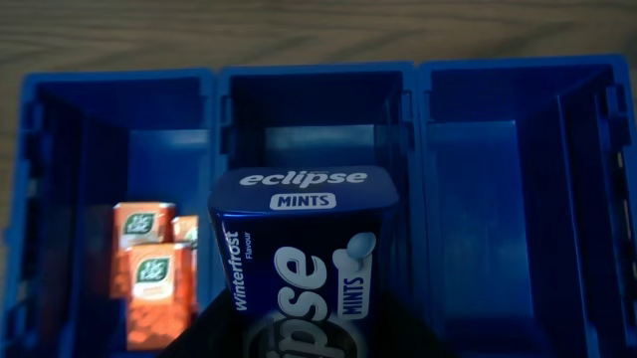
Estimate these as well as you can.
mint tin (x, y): column 303, row 248
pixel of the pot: Not in frame.
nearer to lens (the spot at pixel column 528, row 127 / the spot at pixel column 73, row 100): The spot at pixel column 73, row 100.
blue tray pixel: column 416, row 118
